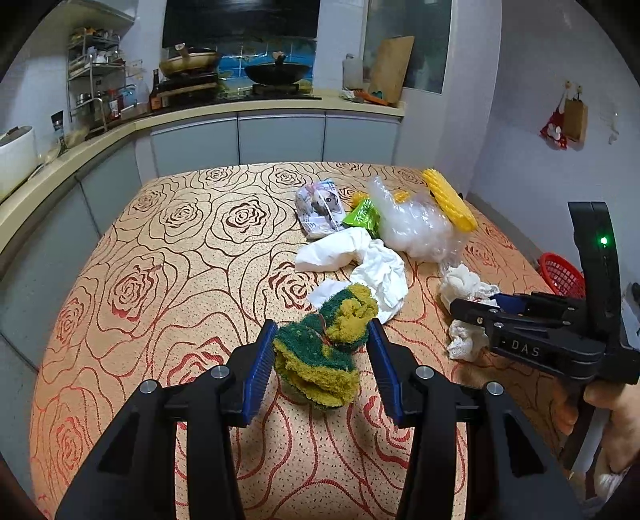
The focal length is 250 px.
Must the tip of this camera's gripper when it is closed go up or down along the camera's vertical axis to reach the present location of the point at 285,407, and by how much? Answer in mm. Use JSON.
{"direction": "down", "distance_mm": 60}

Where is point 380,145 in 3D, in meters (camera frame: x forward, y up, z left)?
(1.058, 0.577, -0.291)

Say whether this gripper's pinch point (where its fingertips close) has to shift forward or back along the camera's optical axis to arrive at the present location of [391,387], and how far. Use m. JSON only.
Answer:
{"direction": "back", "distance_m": 0.061}

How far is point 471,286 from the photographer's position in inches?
7.42

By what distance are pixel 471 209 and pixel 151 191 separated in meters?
0.615

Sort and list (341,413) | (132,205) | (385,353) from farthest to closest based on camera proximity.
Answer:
1. (132,205)
2. (341,413)
3. (385,353)

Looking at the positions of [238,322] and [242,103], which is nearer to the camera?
[238,322]

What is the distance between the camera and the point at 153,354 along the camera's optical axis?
0.157 metres

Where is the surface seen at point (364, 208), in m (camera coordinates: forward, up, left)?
(0.284, 0.068, -0.053)

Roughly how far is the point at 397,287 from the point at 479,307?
2.84 inches

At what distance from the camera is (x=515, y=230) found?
1695 millimetres

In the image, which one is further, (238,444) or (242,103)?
(242,103)

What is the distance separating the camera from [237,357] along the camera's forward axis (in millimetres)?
83

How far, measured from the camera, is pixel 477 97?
706 millimetres

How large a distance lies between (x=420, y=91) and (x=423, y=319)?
3.514 ft

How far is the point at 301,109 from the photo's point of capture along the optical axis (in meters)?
0.853

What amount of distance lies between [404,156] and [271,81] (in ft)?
2.410

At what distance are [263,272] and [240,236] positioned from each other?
0.071 meters

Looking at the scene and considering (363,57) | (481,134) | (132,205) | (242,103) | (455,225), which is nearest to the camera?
(455,225)

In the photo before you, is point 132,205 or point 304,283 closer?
point 304,283

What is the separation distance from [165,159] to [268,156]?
0.436 m

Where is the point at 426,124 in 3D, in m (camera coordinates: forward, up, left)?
(0.858, 0.603, -0.454)

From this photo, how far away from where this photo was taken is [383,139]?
1.042 m

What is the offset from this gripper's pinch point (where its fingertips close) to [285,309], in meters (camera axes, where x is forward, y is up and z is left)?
(0.078, -0.002, 0.030)

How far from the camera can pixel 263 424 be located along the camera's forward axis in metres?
0.133

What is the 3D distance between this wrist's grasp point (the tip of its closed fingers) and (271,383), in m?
0.064

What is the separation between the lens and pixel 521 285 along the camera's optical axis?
0.252 meters
